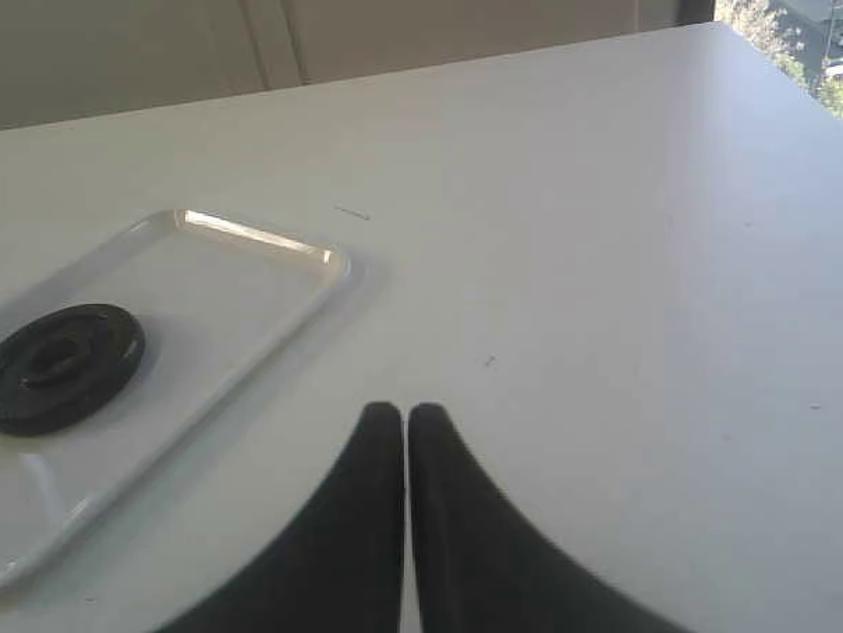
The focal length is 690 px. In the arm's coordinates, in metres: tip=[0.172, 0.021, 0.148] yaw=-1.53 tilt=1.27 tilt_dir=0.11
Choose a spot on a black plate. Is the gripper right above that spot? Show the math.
Black plate: at (57, 368)
Where the gripper would land: below the picture
Gap right in the picture: about -0.207 m
Gap up in the picture: about 0.186 m
Picture right, in the arm's axes = (cos(yaw), sin(yaw)) = (cos(-1.53), sin(-1.53)) = (0.041, -0.999)
Picture up, in the arm's axes = (-sin(yaw), cos(yaw)) = (0.999, 0.041)
Move = gap right * picture right + gap up * picture up = -0.207 * (0.041, -0.999) + 0.186 * (0.999, 0.041) = (0.177, 0.214) m
Goal = tip + move = (0.172, 0.021) + (0.177, 0.214) = (0.349, 0.235) m
Length of the move = sqrt(0.177^2 + 0.214^2) = 0.278 m
Lined up (within 0.02 m)? 0.278 >= 0.02, so no
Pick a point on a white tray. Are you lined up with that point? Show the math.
White tray: at (250, 278)
Where the gripper would land: below the picture
Gap right in the picture: about -0.120 m
Gap up in the picture: about 0.267 m
Picture right, in the arm's axes = (cos(yaw), sin(yaw)) = (cos(-1.53), sin(-1.53)) = (0.041, -0.999)
Picture up, in the arm's axes = (-sin(yaw), cos(yaw)) = (0.999, 0.041)
Move = gap right * picture right + gap up * picture up = -0.120 * (0.041, -0.999) + 0.267 * (0.999, 0.041) = (0.262, 0.131) m
Goal = tip + move = (0.172, 0.021) + (0.262, 0.131) = (0.434, 0.152) m
Length of the move = sqrt(0.262^2 + 0.131^2) = 0.293 m
Lined up (within 0.02 m)? 0.293 >= 0.02, so no
